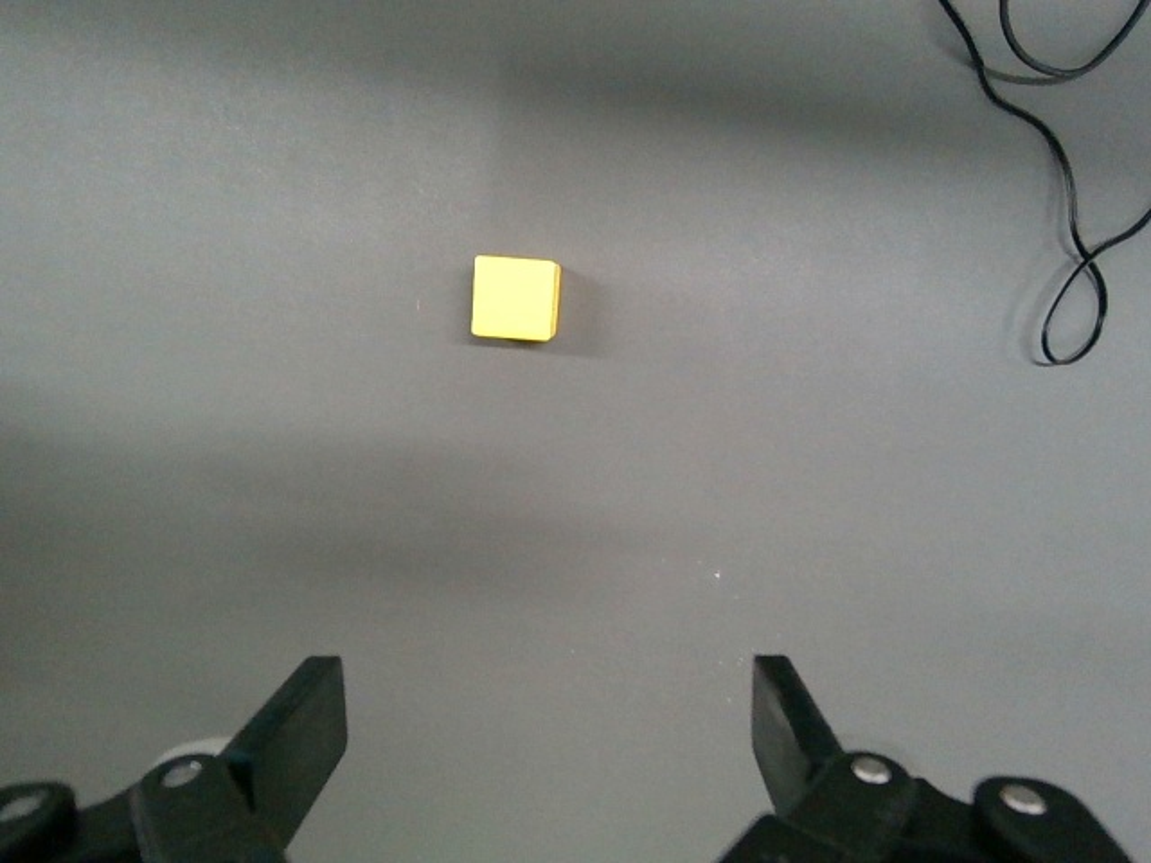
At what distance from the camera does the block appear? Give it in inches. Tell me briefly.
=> I'd estimate 17.2 inches.
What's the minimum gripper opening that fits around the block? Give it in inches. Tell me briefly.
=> Just about 2.1 inches.
